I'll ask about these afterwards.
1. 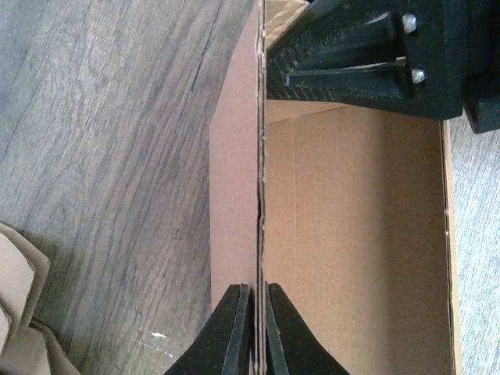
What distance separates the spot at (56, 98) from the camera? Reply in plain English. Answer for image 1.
Around 0.256 m.
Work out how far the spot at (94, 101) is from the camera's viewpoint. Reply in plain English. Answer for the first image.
About 0.250 m from the camera.
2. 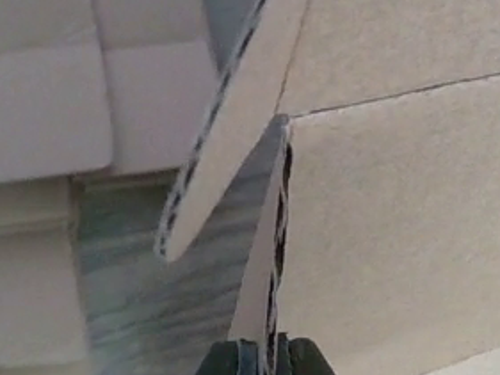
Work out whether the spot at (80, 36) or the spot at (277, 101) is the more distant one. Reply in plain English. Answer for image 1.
The spot at (80, 36), I'd say.
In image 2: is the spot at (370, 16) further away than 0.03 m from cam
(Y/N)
Y.
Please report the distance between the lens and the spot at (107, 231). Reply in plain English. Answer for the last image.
It's roughly 0.261 m from the lens.
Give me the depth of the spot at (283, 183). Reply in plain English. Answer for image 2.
Approximately 0.099 m.
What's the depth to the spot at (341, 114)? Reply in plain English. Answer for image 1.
Estimated at 0.188 m.
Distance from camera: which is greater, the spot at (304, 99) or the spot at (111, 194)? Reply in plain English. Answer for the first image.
It would be the spot at (111, 194).
